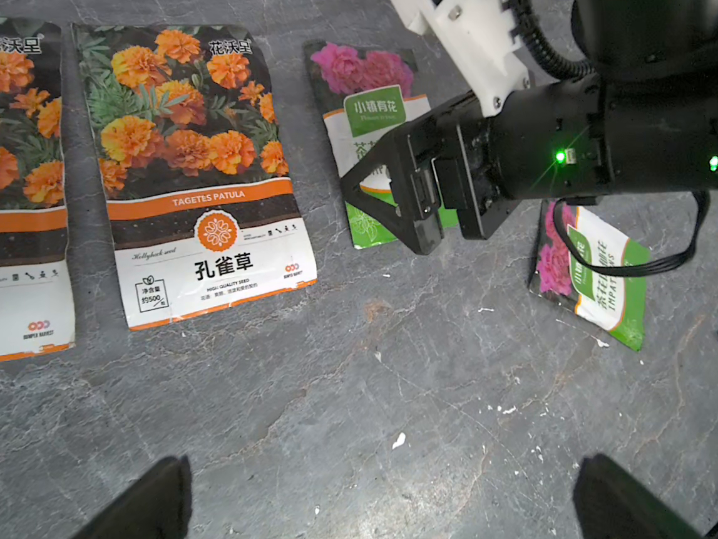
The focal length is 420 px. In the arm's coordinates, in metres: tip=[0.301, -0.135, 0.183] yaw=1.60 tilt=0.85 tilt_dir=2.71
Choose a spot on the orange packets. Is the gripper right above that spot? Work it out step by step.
Orange packets: pixel (201, 163)
Where the gripper would land: (245, 399)
Gap right in the image ≈ -0.038 m
Gap up in the image ≈ 0.131 m
Image right, in the arm's axes = (cos(yaw), sin(yaw)) = (cos(1.60), sin(1.60)) = (-0.029, 1.000)
Image up, in the arm's axes = (-sin(yaw), cos(yaw)) = (-1.000, -0.029)
Move = gap right * image right + gap up * image up = -0.038 * (-0.029, 1.000) + 0.131 * (-1.000, -0.029) = (-0.130, -0.042) m
Goal = tip + move = (0.301, -0.135) + (-0.130, -0.042) = (0.171, -0.177) m
Distance to move = sqrt((-0.130)^2 + (-0.042)^2) = 0.137 m
Lined up (within 0.02 m)? 0.137 >= 0.02, so no
